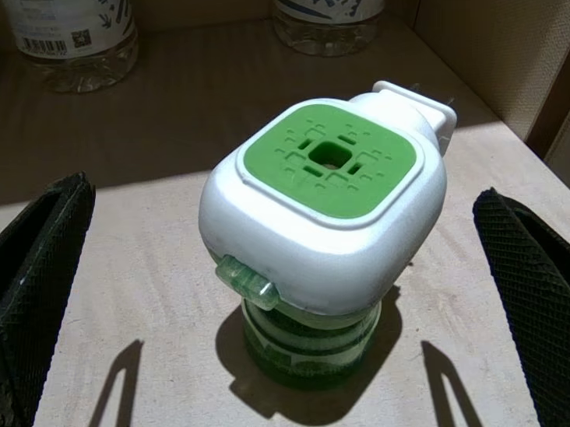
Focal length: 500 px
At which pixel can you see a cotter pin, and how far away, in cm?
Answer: No cotter pin in view
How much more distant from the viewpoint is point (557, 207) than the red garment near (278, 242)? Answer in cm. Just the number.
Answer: No red garment in view
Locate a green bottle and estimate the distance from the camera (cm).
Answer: (310, 346), 14.0 cm
